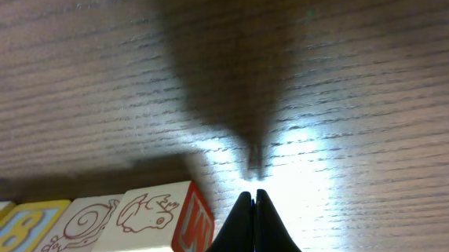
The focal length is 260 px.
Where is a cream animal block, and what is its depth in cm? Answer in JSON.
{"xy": [159, 228], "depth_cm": 8.5}
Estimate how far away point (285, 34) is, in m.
0.072
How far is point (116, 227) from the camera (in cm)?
9.0
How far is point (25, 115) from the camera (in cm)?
9.2
